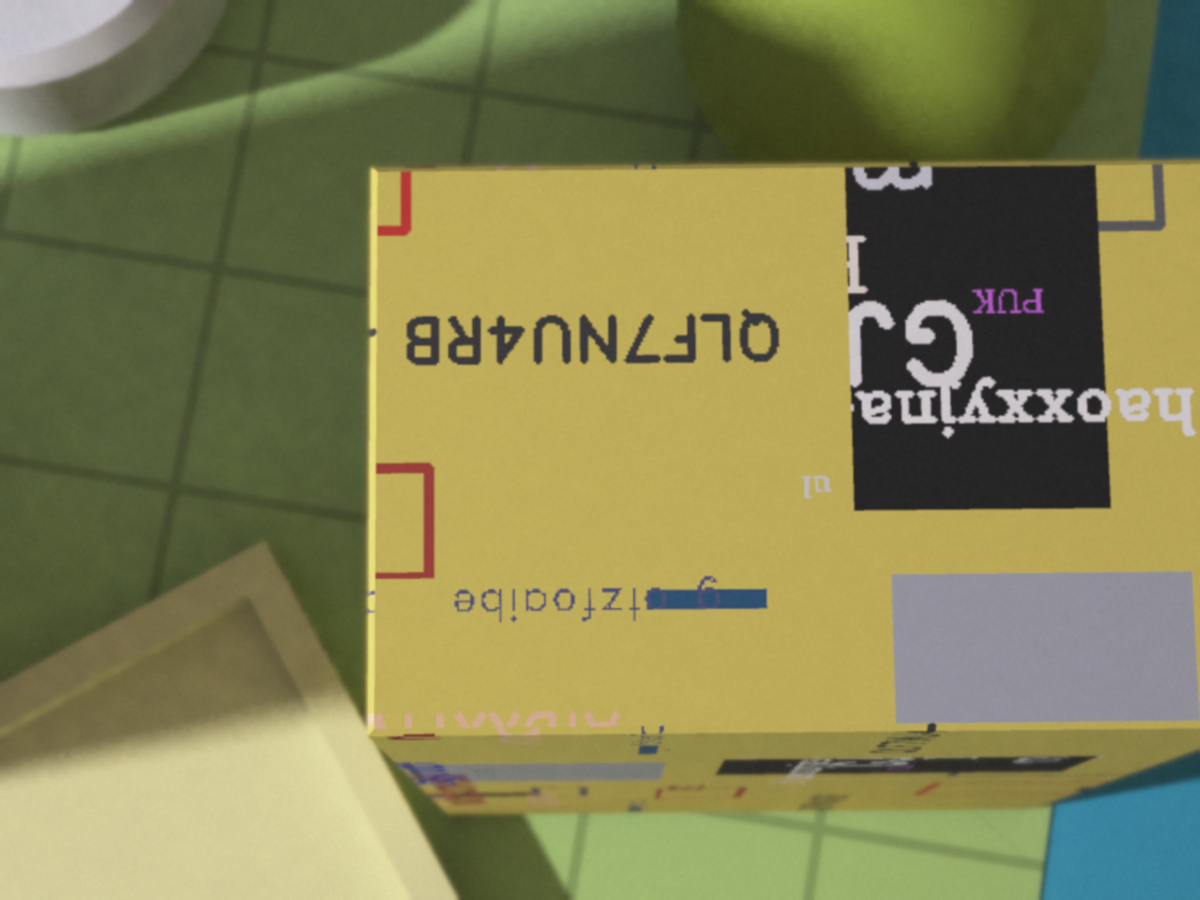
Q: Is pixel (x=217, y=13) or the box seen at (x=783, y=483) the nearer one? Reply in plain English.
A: The box seen at (x=783, y=483) sits closer.
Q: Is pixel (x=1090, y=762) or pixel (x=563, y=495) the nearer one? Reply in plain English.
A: Pixel (x=563, y=495) sits closer.
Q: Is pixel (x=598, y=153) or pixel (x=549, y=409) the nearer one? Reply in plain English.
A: Pixel (x=549, y=409) sits closer.
